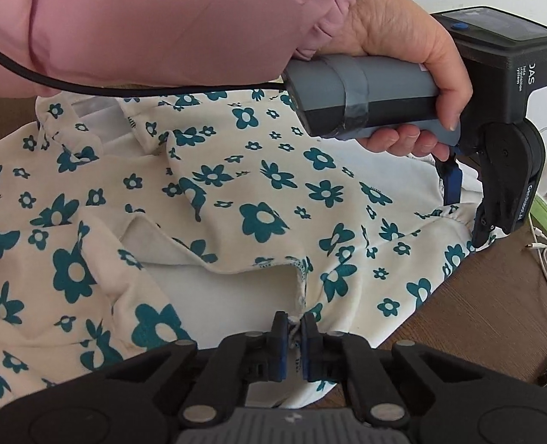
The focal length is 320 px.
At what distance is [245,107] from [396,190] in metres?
0.173

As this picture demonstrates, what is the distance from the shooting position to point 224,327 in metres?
0.157

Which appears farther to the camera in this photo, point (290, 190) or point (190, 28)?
point (290, 190)

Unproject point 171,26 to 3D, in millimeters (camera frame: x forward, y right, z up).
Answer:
(99, -39, 72)

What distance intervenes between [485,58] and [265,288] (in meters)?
0.168

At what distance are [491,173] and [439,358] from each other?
6.04 inches

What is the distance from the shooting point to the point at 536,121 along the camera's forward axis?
42.0cm

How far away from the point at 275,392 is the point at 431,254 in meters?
0.175

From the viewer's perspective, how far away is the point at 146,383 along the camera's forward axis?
61 mm

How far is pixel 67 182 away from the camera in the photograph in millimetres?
189

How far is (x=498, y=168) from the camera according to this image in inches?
6.33

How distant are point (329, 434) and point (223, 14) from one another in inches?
5.06

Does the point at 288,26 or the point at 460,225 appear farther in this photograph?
the point at 460,225

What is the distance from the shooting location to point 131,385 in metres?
0.059

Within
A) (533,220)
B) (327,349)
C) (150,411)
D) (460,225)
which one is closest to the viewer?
(150,411)

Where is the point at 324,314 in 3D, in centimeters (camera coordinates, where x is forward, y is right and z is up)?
(17.9, 2.9, -5.4)

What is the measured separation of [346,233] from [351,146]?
0.454ft

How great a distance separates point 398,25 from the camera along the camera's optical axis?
12.1 cm

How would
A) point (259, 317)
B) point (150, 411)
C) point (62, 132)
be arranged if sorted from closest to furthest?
point (150, 411) < point (259, 317) < point (62, 132)

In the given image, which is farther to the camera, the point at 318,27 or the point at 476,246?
the point at 476,246

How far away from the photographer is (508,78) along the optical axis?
0.373ft

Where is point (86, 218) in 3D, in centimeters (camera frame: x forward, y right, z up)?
(14.3, -9.5, 0.3)

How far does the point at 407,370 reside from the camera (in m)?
0.069
